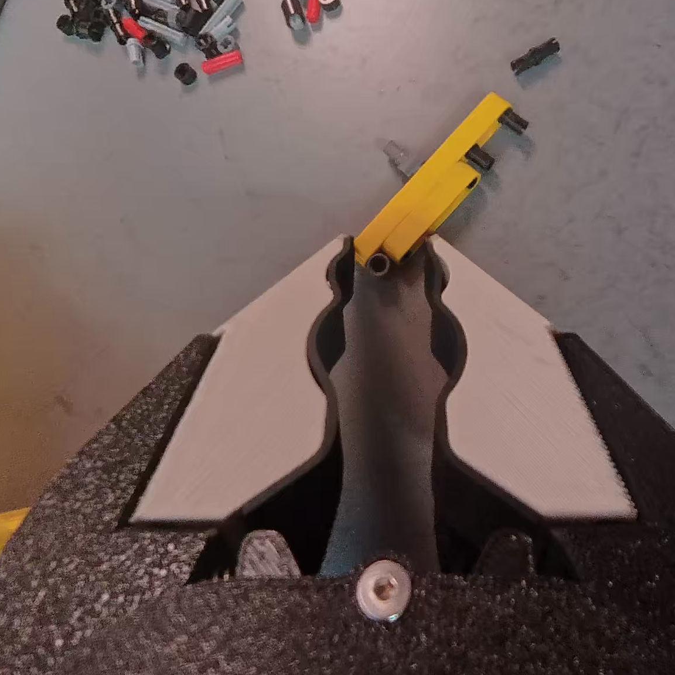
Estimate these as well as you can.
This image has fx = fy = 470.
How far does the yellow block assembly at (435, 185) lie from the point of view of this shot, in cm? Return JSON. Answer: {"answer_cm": 14.5}
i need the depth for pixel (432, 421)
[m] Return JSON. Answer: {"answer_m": 0.148}
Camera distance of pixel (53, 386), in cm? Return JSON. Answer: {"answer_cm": 19.4}
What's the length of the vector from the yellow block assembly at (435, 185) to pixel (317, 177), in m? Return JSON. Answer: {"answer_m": 0.045}
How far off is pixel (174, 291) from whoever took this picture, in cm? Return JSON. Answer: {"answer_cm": 18.2}
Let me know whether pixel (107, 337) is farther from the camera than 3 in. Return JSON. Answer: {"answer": true}
